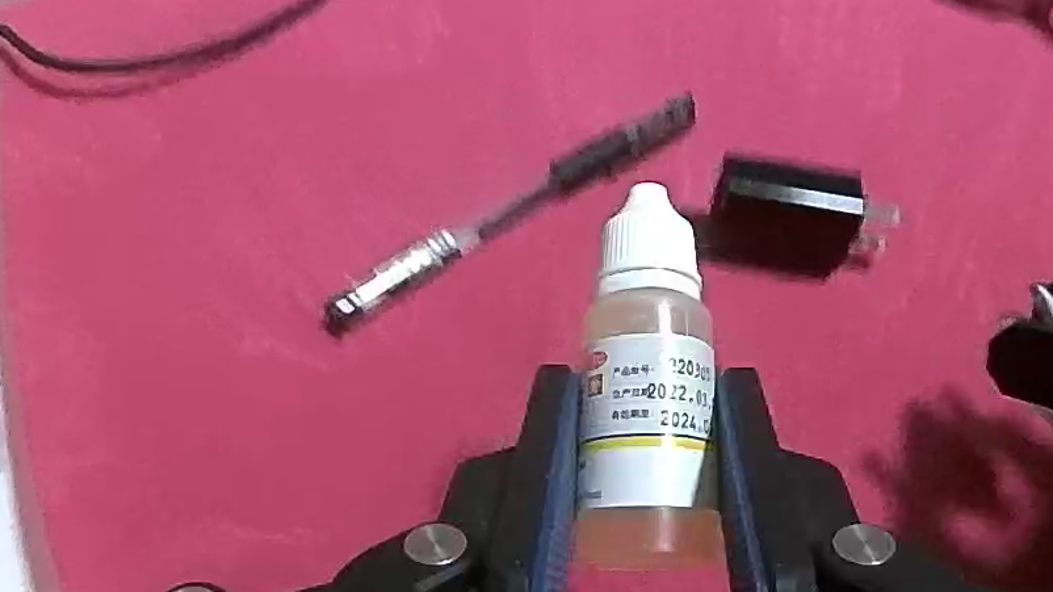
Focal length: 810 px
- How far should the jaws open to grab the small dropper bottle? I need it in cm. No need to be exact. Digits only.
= 2
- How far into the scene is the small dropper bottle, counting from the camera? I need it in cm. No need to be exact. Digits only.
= 11
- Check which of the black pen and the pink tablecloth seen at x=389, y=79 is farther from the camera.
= pink tablecloth
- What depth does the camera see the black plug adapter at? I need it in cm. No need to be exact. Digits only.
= 23
